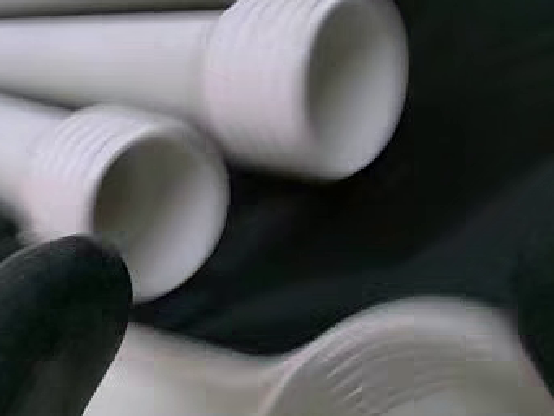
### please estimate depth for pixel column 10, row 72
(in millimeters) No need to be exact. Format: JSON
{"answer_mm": 269}

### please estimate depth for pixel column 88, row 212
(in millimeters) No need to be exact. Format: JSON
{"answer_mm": 171}

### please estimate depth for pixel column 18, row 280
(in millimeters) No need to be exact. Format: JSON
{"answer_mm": 75}

